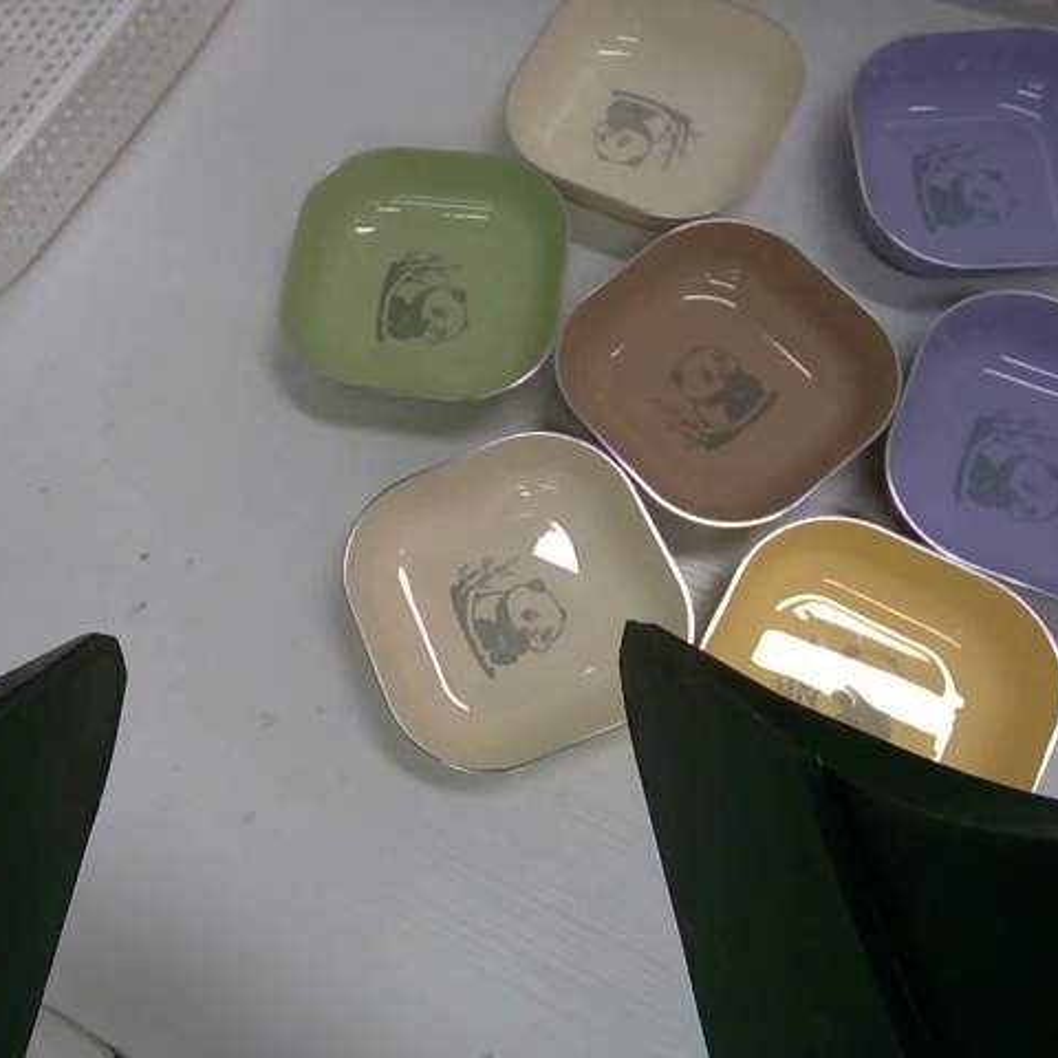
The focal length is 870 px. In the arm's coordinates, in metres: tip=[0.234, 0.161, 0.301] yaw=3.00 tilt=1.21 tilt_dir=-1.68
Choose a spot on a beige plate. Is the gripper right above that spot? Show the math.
Beige plate: at (497, 571)
Going straight down, the gripper lands at: (443, 765)
Offset right in the image ≈ 0.028 m
Offset up in the image ≈ 0.094 m
Image right, in the arm's axes = (cos(yaw), sin(yaw)) = (cos(3.00), sin(3.00)) = (-0.990, 0.141)
Image up, in the arm's axes = (-sin(yaw), cos(yaw)) = (-0.141, -0.990)
Move = offset right × image right + offset up × image up = 0.028 × (-0.990, 0.141) + 0.094 × (-0.141, -0.990) = (-0.041, -0.089) m
Target = tip + move = (0.234, 0.161) + (-0.041, -0.089) = (0.193, 0.072) m
Length of the move = √((-0.041)² + (-0.089)²) = 0.098 m
Lined up (within 0.02 m)? 0.098 ≥ 0.02, so no
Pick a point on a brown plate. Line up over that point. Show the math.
Brown plate: at (721, 364)
Going straight down, the gripper lands at: (443, 765)
Offset right in the image ≈ 0.148 m
Offset up in the image ≈ 0.200 m
Image right, in the arm's axes = (cos(yaw), sin(yaw)) = (cos(3.00), sin(3.00)) = (-0.990, 0.141)
Image up, in the arm's axes = (-sin(yaw), cos(yaw)) = (-0.141, -0.990)
Move = offset right × image right + offset up × image up = 0.148 × (-0.990, 0.141) + 0.200 × (-0.141, -0.990) = (-0.175, -0.177) m
Target = tip + move = (0.234, 0.161) + (-0.175, -0.177) = (0.059, -0.016) m
Length of the move = √((-0.175)² + (-0.177)²) = 0.249 m
Lined up before moving (within 0.02 m)? 0.249 ≥ 0.02, so no
